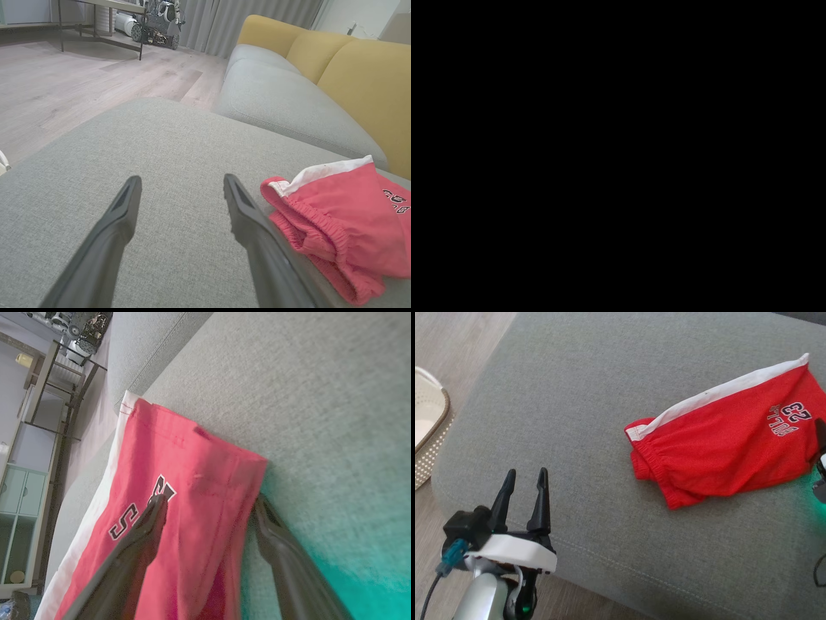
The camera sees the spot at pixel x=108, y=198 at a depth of 22.0 centimeters.
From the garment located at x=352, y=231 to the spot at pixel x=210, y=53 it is 380.8 centimeters.
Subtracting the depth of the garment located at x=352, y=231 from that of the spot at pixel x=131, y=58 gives 187.0 centimeters.
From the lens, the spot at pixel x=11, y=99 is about 94.7 centimeters away.
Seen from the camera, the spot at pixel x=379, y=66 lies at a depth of 99.1 centimeters.
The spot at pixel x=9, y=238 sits 16.3 centimeters from the camera.
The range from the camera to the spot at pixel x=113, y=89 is 135.9 centimeters.
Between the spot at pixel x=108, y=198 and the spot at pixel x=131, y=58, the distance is 221.0 centimeters.
